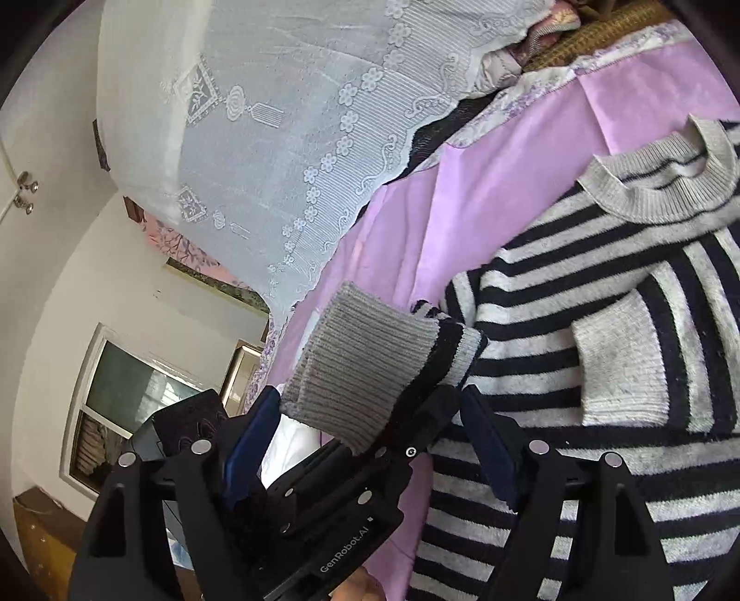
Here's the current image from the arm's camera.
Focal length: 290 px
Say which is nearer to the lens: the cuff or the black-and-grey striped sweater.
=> the cuff
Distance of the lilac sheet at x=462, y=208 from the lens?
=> 32.3 cm
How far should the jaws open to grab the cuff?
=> 6.0 cm
